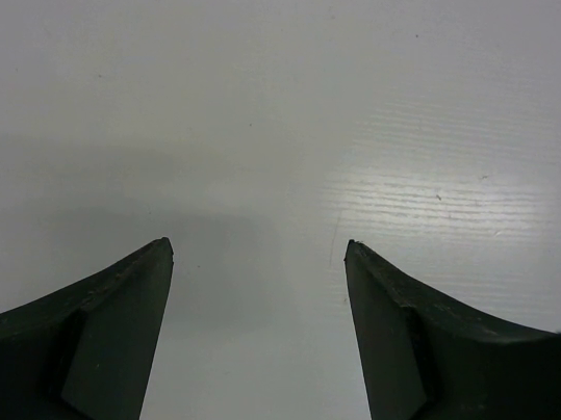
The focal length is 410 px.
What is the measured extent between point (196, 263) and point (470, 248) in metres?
0.184

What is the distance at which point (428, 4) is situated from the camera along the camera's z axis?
0.878 ft

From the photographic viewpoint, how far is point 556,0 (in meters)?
0.268

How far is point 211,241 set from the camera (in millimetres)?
272

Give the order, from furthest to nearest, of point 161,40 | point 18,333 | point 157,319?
point 161,40
point 157,319
point 18,333

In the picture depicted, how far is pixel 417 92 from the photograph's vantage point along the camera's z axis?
10.63 inches

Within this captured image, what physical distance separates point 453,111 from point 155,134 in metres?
0.199

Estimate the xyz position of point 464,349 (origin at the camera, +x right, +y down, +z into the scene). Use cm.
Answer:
(2.6, 2.0, 5.8)

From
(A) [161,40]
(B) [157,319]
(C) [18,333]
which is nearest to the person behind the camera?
(C) [18,333]

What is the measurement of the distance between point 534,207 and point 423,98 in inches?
4.15

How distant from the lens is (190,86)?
26.8cm

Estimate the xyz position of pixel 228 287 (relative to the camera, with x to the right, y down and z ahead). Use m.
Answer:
(-0.035, 0.052, 0.274)

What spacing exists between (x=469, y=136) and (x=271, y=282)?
0.541ft

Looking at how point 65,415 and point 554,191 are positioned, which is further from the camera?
point 554,191

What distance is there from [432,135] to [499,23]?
0.088 metres

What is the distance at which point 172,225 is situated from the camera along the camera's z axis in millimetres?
271

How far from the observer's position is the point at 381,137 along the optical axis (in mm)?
271

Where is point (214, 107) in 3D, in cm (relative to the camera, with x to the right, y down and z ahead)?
(-4.4, -6.8, 26.9)

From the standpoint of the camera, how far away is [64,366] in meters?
0.075

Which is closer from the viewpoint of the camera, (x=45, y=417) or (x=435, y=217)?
(x=45, y=417)

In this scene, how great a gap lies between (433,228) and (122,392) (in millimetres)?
225

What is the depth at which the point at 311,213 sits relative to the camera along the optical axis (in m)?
0.272
